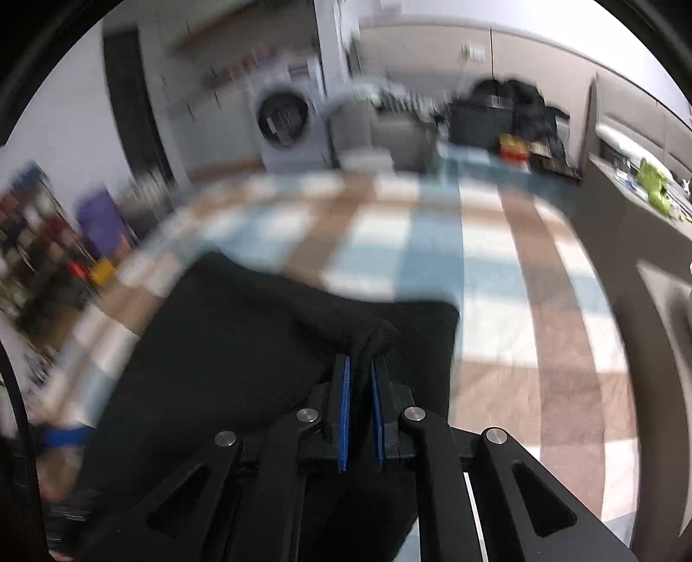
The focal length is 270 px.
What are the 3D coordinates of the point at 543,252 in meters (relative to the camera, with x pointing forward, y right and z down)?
(0.245, 0.213, -0.050)

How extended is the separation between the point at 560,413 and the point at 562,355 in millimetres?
51

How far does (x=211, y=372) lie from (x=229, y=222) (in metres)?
0.247

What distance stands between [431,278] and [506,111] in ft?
3.048

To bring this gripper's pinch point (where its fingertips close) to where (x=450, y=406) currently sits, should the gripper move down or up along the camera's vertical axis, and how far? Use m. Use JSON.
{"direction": "down", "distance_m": 0.031}

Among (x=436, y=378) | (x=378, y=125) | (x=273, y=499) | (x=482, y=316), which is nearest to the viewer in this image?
(x=273, y=499)

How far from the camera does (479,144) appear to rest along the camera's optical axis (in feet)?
2.585

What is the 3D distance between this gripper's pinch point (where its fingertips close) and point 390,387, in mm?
35

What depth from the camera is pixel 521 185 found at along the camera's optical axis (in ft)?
2.432

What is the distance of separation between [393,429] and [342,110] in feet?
5.831

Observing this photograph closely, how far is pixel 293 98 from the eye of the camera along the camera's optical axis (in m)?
1.579

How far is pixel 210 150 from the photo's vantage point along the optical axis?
7.276 feet

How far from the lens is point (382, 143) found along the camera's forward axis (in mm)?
1450

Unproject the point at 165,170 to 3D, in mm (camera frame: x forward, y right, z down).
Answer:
(2223, -2231, -1473)

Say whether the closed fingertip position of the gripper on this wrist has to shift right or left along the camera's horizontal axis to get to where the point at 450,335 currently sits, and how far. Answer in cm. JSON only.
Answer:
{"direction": "right", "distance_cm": 6.5}

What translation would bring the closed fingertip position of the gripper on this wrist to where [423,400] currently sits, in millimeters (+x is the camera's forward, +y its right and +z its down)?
(16, 38, 25)

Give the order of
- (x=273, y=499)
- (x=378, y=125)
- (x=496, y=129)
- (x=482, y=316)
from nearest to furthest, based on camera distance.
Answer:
(x=273, y=499), (x=482, y=316), (x=496, y=129), (x=378, y=125)

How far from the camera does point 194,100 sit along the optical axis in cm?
178.4

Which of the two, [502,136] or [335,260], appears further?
[502,136]

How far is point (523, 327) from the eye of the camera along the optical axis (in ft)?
0.593

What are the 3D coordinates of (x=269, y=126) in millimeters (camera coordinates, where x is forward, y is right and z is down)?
(1786, -724, -1408)

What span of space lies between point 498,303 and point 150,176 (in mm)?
1919

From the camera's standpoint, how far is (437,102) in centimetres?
121.8

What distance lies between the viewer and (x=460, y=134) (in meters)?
0.821

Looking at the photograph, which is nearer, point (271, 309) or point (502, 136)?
point (271, 309)

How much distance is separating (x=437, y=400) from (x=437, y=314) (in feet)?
0.221

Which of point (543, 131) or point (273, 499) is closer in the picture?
point (273, 499)
